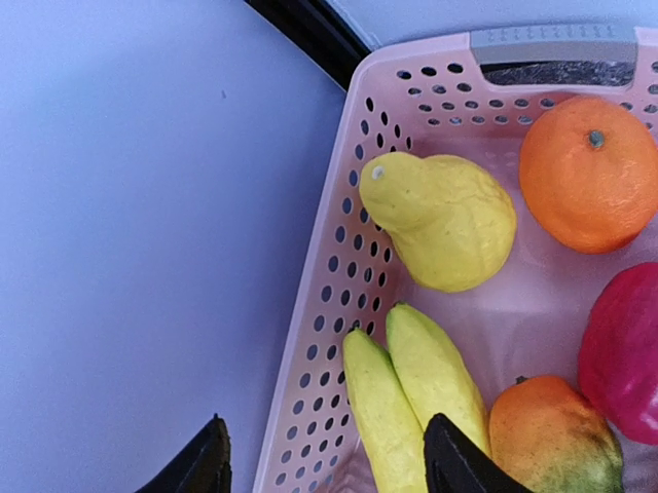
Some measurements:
From the camera's view, which side of the gripper, left or right, is opposite the side the fruit seen at (588, 161) is on? left
To drag the fruit seen at (588, 161) toward the middle of the image, which side of it do you hold, left or right? left
